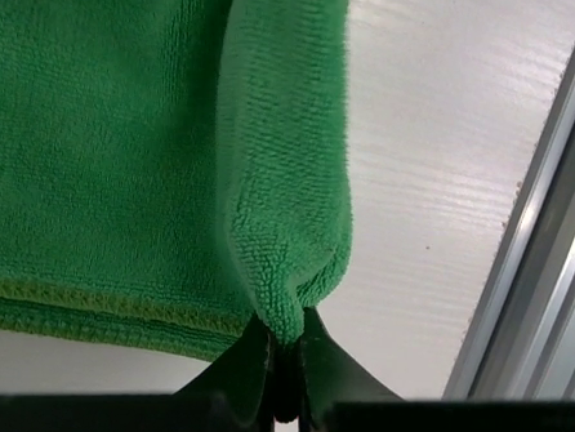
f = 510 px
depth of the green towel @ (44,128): 139 millimeters.
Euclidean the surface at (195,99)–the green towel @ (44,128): 42 millimeters.
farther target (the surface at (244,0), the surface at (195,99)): The surface at (195,99).
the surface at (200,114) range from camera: 152 millimeters.
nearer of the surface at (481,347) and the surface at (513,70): The surface at (513,70).
